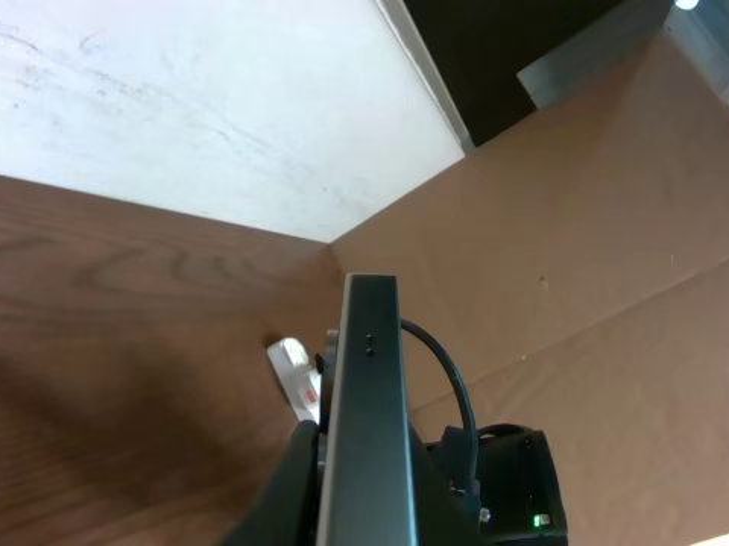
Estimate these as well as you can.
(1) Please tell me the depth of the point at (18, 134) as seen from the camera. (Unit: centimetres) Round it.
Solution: Looks like 41 cm.
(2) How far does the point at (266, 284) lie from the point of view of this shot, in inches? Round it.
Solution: About 31 in.
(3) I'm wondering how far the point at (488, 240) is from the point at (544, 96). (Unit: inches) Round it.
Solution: About 12 in, straight-line.
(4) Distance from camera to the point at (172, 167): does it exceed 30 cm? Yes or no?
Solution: yes
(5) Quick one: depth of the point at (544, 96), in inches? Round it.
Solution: About 38 in.
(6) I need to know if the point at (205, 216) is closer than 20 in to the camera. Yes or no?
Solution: no
